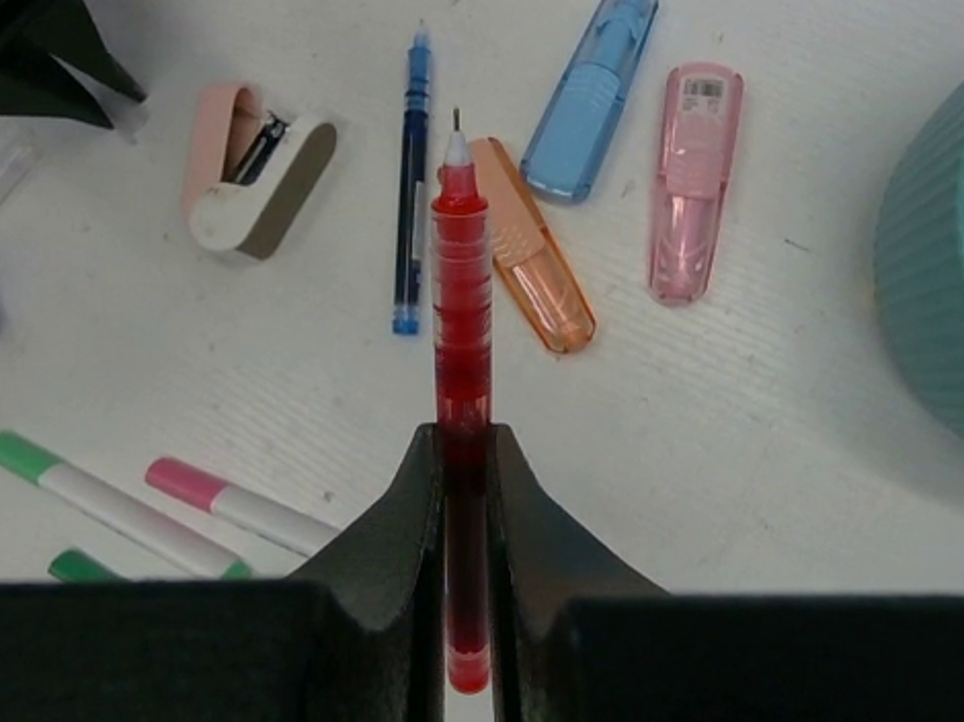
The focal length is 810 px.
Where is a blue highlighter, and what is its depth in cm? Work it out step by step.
Location: (573, 136)
Endpoints: (563, 76), (623, 104)
Span in pixels = sqrt((623 - 563)^2 + (104 - 76)^2) = 66 px
Actual span ≈ 2.4 cm
Distance from the camera = focal length * actual span / span in pixels = 810 * 2.4 / 66 = 29.5 cm
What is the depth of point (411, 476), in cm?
12.0
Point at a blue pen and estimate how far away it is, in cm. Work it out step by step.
Location: (417, 58)
Endpoints: (404, 332), (422, 25)
Span in pixels = sqrt((422 - 404)^2 + (332 - 25)^2) = 308 px
Actual span ≈ 12.1 cm
Distance from the camera = focal length * actual span / span in pixels = 810 * 12.1 / 308 = 31.8 cm
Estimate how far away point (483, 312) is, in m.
0.130
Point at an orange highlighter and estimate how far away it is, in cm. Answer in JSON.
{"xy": [532, 265], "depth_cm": 28.9}
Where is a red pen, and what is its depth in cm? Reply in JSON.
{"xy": [464, 265], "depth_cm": 12.3}
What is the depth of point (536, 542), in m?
0.093
